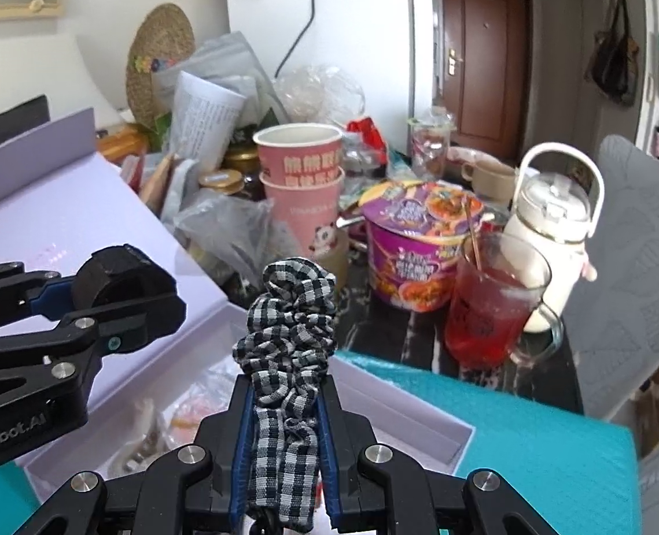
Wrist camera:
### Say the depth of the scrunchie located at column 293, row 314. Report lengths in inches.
Estimated at 4.7 inches.

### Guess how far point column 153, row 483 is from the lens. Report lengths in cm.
Roughly 5.9 centimeters from the viewpoint.

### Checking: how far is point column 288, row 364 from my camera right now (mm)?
Somewhere near 110 millimeters.

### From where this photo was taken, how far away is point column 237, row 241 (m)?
It's 0.312 meters away.

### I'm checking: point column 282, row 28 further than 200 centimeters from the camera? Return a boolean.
False

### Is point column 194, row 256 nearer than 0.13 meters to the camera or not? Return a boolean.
False

